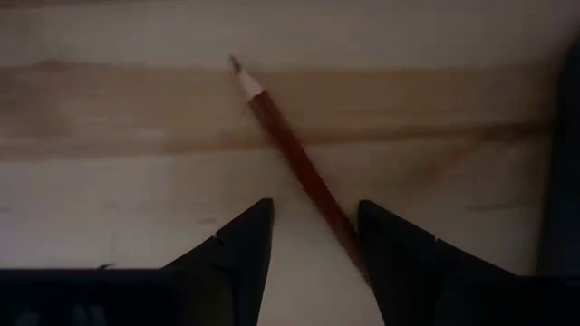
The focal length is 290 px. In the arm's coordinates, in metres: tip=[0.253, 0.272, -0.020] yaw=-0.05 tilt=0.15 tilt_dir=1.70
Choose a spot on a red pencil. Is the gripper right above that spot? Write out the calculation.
Red pencil: pixel (290, 155)
Spot straight below the gripper: (319, 216)
Gap right in the image ≈ -0.010 m
Gap up in the image ≈ 0.025 m
Image right, in the arm's axes = (cos(yaw), sin(yaw)) = (cos(-0.05), sin(-0.05)) = (0.999, -0.050)
Image up, in the arm's axes = (-sin(yaw), cos(yaw)) = (0.050, 0.999)
Move = gap right * image right + gap up * image up = -0.010 * (0.999, -0.050) + 0.025 * (0.050, 0.999) = (-0.009, 0.025) m
Goal = tip + move = (0.253, 0.272) + (-0.009, 0.025) = (0.244, 0.297) m
Distance to move = sqrt((-0.009)^2 + 0.025^2) = 0.027 m
Lined up (within 0.02 m)? 0.027 >= 0.02, so no
